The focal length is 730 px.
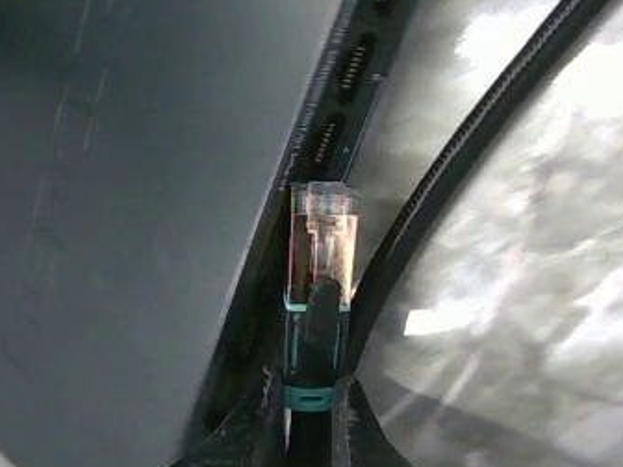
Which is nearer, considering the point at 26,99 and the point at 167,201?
the point at 167,201

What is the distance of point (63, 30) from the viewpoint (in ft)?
0.499

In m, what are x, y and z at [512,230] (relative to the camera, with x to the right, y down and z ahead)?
(0.036, 0.000, 0.131)

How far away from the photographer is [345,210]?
0.131 m

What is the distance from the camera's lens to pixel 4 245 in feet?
0.550

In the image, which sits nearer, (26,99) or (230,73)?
(230,73)

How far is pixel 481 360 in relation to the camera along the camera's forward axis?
13.5 centimetres

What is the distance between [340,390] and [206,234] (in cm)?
3.7

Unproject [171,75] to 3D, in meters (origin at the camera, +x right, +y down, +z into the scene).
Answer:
(-0.025, -0.028, 0.136)

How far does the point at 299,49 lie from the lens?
120mm

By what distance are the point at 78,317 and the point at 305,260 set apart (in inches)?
2.14

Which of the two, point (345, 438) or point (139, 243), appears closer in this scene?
point (345, 438)

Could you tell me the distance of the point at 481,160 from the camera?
0.134 metres

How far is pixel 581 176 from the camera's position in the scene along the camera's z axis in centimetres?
12.4

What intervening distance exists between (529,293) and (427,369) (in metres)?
0.025

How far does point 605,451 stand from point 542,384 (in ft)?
0.052

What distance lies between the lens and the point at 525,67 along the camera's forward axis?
12.7 centimetres
